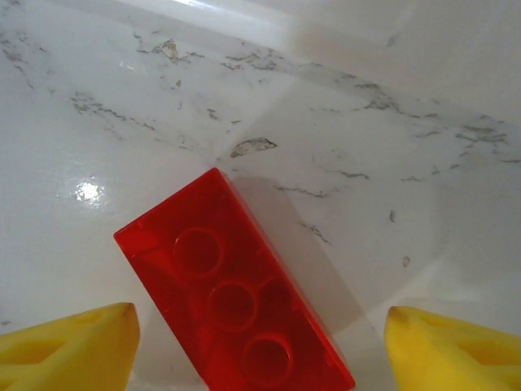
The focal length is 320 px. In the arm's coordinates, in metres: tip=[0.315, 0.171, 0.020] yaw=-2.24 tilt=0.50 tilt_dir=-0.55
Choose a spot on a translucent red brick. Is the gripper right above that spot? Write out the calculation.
Translucent red brick: pixel (233, 293)
Where the gripper would land: (262, 321)
Error right in the picture ≈ -0.007 m
Error up in the picture ≈ 0.011 m
Picture right, in the arm's axes = (cos(yaw), sin(yaw)) = (cos(-2.24), sin(-2.24)) = (-0.620, -0.784)
Picture up, in the arm's axes = (-sin(yaw), cos(yaw)) = (0.784, -0.620)
Move = error right × picture right + error up × picture up = -0.007 × (-0.620, -0.784) + 0.011 × (0.784, -0.620) = (0.013, -0.001) m
Goal = tip + move = (0.315, 0.171) + (0.013, -0.001) = (0.328, 0.170) m
Length of the move = √(0.013² + (-0.001)²) = 0.013 m
Lined up (within 0.02 m)? 0.013 < 0.02, so yes
